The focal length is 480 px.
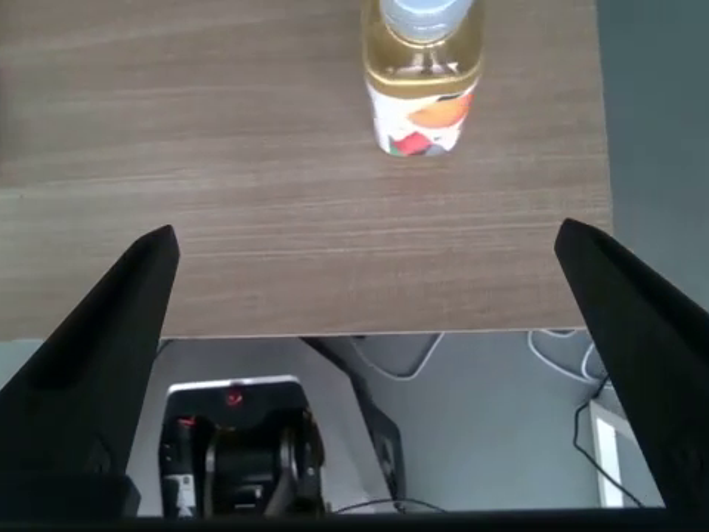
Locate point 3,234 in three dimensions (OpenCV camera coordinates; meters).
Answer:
(-0.305, -0.028, 0.400)

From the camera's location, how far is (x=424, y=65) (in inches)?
8.78

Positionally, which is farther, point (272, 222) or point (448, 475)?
point (448, 475)

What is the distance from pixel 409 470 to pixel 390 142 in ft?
3.044

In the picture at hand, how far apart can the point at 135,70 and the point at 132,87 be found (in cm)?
1.6

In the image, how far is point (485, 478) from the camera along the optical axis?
1066 millimetres

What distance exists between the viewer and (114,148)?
39.5cm

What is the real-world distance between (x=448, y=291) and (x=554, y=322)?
7.9 cm

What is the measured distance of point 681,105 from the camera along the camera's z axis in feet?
3.494

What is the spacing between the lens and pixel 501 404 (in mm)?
1075

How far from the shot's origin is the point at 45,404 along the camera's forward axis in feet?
0.229

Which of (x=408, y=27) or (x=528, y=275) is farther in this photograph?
(x=528, y=275)

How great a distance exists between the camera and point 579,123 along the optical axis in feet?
1.202

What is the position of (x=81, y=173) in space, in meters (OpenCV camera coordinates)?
(-0.232, -0.079, 0.397)

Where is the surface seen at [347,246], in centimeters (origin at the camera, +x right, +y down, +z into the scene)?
(-0.5, -1.6, 37.3)

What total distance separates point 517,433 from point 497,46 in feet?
2.979

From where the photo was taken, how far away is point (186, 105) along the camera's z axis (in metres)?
0.392

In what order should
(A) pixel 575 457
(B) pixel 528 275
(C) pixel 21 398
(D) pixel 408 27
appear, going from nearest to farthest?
(C) pixel 21 398
(D) pixel 408 27
(B) pixel 528 275
(A) pixel 575 457

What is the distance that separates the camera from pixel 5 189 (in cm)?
40.3

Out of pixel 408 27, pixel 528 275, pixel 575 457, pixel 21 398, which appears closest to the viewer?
pixel 21 398

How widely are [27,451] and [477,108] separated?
0.367 metres

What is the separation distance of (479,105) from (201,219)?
0.234 meters

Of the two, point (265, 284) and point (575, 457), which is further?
point (575, 457)
